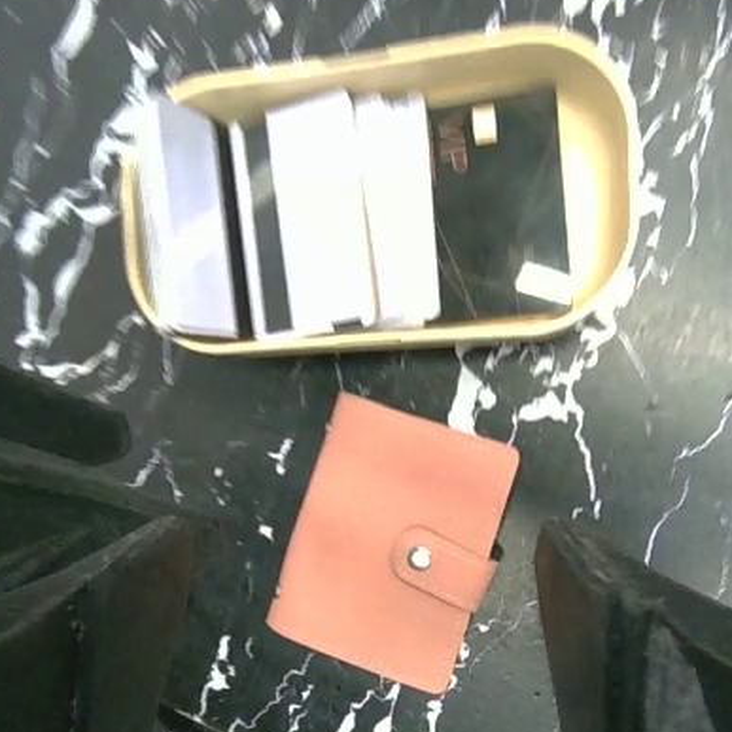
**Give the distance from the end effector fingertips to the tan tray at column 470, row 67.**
roughly 19.4cm

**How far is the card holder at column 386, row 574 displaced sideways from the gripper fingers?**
right 0.3cm

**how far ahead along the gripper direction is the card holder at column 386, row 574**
roughly 6.7cm

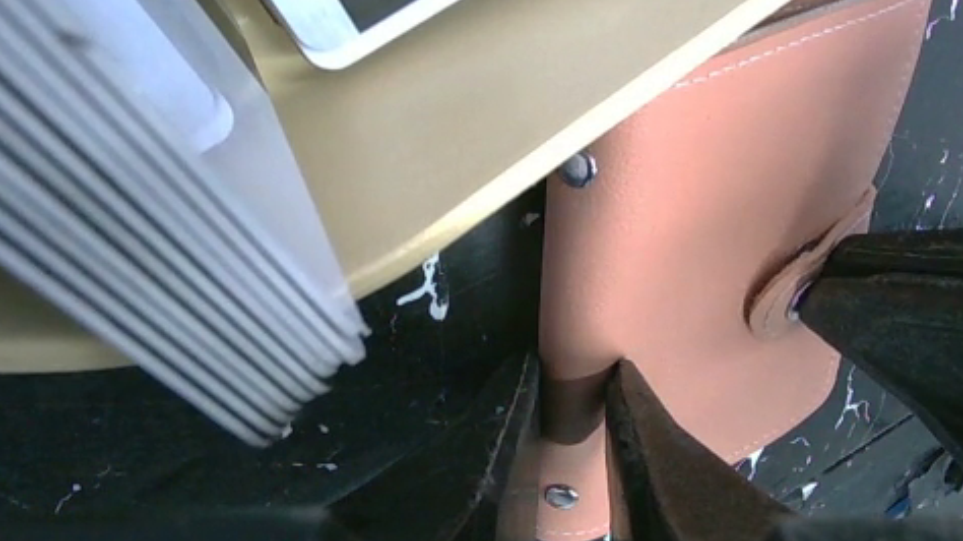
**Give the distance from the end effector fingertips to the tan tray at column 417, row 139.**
roughly 8.5cm

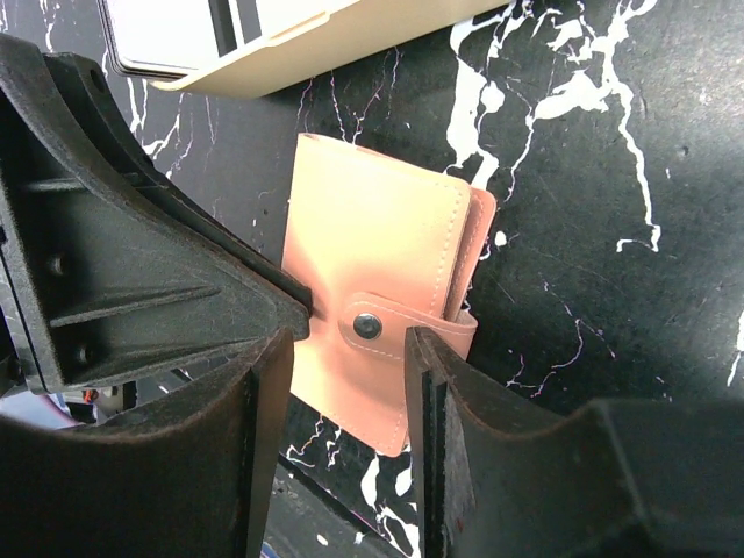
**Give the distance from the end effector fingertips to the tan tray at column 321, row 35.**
roughly 9.0cm

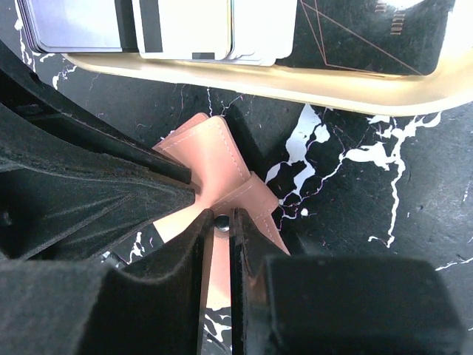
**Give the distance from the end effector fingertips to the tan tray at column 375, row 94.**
roughly 8.9cm

